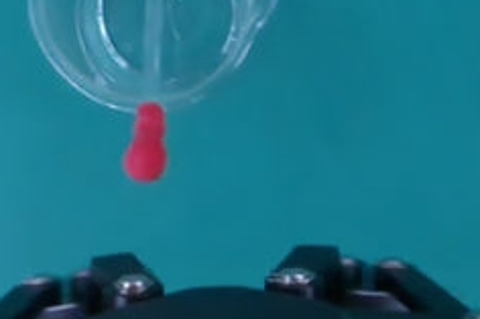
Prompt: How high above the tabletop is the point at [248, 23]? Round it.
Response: It's 0 inches up.

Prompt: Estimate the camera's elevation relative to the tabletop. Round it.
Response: It's 18 inches up.

